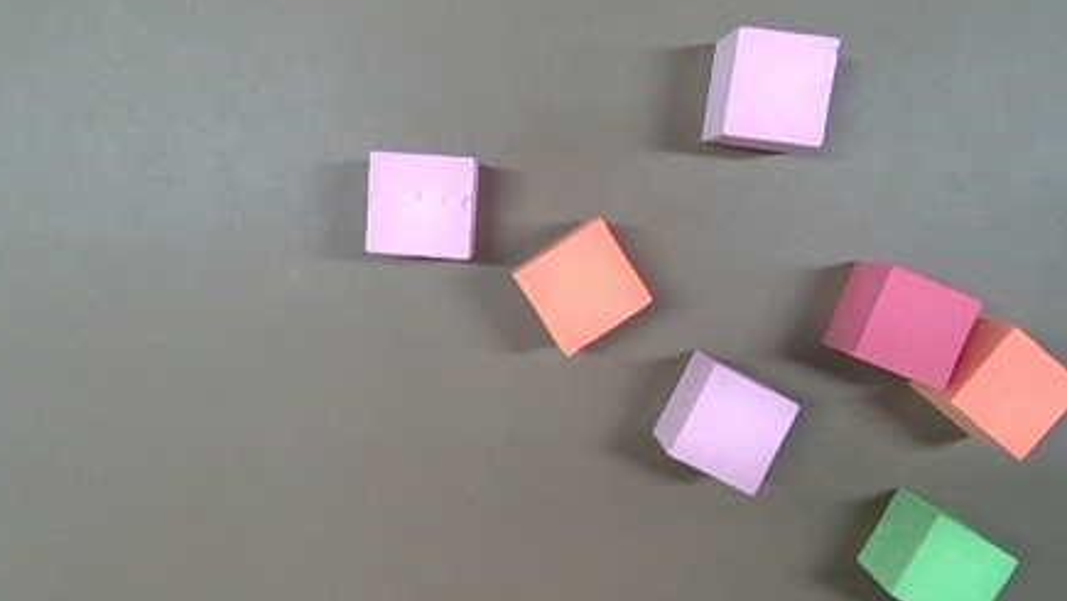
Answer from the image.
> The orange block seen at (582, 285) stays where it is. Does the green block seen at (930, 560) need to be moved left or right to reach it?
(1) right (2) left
2
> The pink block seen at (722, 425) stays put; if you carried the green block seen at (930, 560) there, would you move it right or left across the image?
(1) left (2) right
1
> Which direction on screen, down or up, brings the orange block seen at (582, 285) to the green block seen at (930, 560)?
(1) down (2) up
1
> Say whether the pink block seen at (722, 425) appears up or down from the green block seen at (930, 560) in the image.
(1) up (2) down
1
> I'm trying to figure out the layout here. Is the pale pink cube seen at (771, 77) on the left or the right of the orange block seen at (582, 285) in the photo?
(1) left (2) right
2
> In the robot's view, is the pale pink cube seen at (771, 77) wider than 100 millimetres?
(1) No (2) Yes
1
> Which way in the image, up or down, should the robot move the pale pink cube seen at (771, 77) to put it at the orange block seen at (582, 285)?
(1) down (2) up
1
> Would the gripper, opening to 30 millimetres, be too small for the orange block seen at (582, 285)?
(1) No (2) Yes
2
